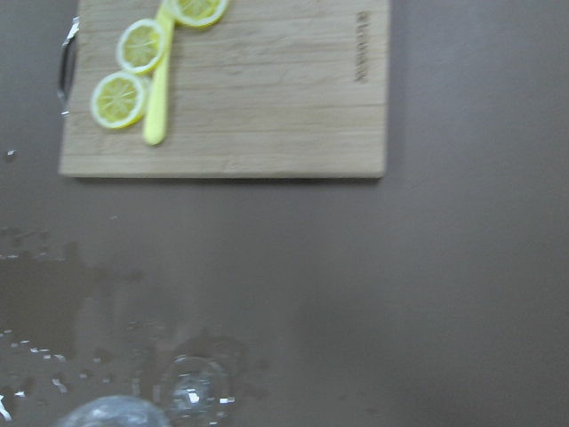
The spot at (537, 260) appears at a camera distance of 35.5 centimetres.
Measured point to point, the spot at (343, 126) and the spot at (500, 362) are 24.8 centimetres apart.
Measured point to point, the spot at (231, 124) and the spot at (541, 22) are 30.5 centimetres apart.
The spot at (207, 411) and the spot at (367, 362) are 15.9 centimetres apart.
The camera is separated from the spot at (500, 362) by 35.1 centimetres.
